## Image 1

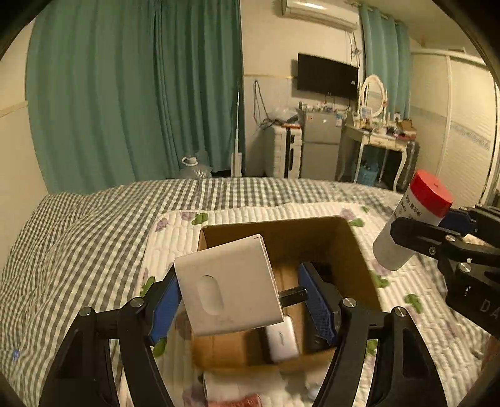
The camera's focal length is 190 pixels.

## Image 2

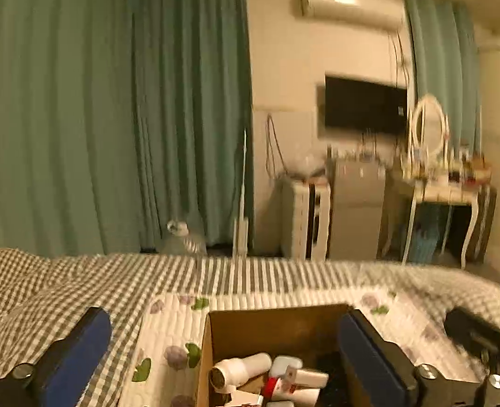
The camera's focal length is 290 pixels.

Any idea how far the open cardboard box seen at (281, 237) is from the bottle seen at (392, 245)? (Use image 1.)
About 19.2 cm.

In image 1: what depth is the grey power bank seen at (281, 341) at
Roughly 21.4 cm from the viewpoint.

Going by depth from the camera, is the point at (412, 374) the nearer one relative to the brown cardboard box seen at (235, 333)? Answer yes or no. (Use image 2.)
yes

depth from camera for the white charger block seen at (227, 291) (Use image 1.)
Maybe 9.1 cm.

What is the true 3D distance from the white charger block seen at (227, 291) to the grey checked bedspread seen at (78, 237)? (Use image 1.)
It comes to 36.9 cm.

